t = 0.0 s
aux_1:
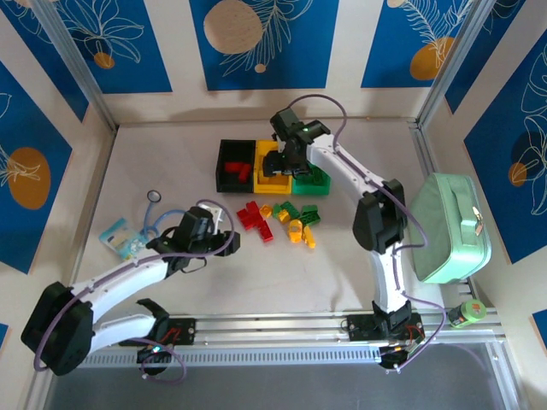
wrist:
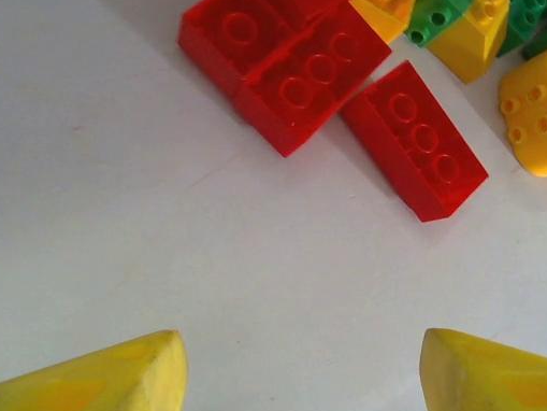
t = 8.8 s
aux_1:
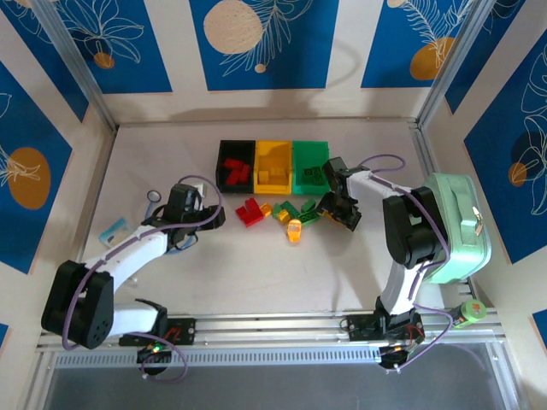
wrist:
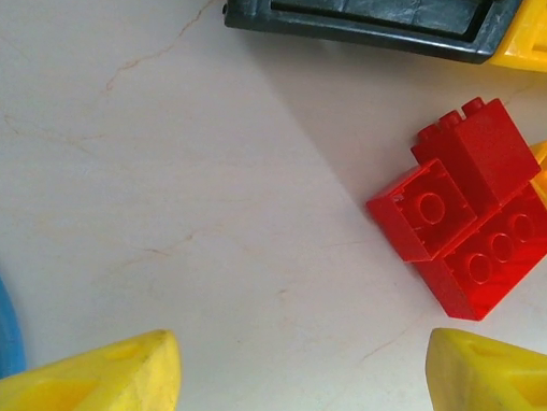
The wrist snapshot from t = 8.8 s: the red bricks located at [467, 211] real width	73 millimetres
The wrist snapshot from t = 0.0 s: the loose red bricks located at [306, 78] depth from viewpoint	163 millimetres
